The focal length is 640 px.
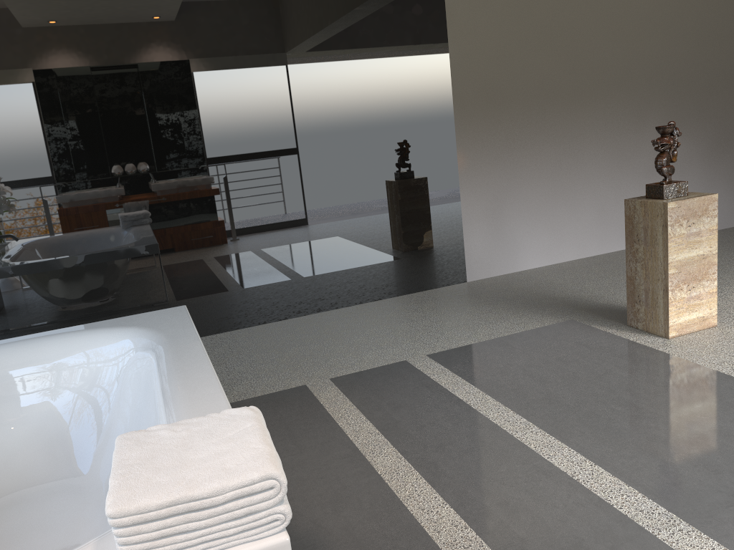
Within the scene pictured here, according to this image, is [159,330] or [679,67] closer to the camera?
[159,330]

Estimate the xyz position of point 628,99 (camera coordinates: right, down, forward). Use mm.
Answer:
(2084, -1347, 5070)

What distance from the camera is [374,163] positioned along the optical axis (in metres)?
4.39

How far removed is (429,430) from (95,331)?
4.72 feet

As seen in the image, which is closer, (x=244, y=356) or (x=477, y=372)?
(x=477, y=372)

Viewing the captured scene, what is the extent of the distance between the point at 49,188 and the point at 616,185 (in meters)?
4.14

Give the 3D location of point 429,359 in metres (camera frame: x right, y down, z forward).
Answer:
(0.32, 0.47, 3.31)

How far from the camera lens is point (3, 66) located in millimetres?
3521

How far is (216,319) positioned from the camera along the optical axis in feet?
13.7

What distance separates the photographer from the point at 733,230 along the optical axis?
5566 mm

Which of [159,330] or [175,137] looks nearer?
[159,330]

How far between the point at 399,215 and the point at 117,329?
2.35 meters

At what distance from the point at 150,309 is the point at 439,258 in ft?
6.69

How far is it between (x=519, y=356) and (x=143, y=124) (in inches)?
101

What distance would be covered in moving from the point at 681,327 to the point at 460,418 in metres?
1.40

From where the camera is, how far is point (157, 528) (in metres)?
1.07

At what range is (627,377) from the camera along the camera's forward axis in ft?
9.28

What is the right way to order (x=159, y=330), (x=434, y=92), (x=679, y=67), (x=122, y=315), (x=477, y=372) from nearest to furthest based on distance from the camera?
(x=159, y=330) → (x=477, y=372) → (x=122, y=315) → (x=434, y=92) → (x=679, y=67)

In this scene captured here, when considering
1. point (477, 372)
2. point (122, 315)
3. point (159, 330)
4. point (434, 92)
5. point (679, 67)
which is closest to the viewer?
point (159, 330)

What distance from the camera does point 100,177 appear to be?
12.4 ft

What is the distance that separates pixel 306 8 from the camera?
13.3 ft

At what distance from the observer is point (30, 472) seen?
95.4 inches

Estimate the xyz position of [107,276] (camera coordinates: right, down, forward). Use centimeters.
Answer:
(-159, 5, 388)
